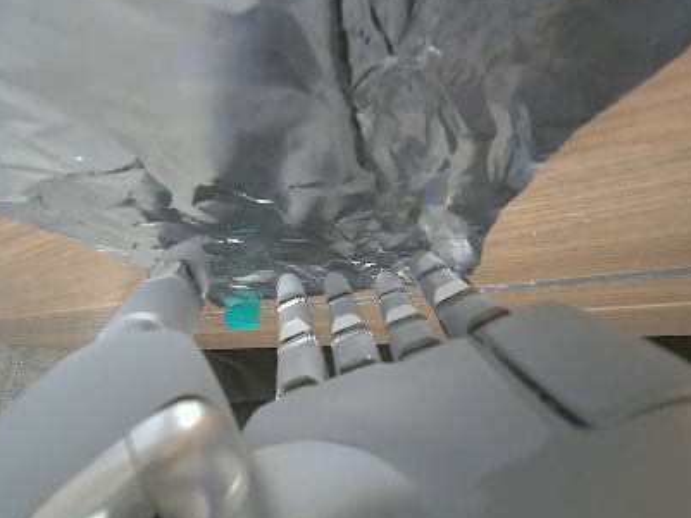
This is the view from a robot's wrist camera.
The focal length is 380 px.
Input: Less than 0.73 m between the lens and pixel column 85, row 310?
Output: Yes
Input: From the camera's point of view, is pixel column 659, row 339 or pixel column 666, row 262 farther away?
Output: Pixel column 659, row 339
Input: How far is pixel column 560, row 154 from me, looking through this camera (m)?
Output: 0.147 m
